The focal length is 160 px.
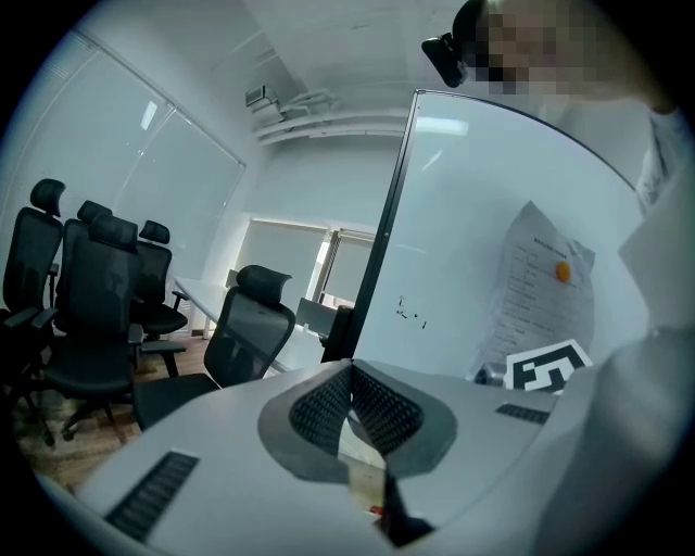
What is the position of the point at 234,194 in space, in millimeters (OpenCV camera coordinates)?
(-1429, -1041, 1658)

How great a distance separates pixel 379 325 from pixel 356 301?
44 millimetres

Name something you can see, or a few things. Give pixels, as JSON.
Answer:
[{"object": "orange magnet", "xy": [561, 273]}]

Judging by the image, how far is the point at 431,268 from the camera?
19.9 centimetres

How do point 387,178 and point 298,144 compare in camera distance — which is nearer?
point 387,178

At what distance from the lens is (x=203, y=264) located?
5.152 feet

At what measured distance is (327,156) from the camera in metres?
1.634

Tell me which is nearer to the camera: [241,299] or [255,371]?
[255,371]

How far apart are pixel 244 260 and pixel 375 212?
5.472 feet

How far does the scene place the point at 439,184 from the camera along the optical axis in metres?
0.212

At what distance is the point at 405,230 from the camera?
21.7 cm

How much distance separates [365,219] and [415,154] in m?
1.243

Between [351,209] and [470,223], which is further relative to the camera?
[351,209]

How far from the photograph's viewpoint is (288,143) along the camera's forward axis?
1.858 m

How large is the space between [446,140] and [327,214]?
1.426 metres

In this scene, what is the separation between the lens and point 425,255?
0.204 m

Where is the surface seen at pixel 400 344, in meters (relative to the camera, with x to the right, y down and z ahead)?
(0.065, 0.085, 0.196)

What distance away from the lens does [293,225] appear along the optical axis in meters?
1.744
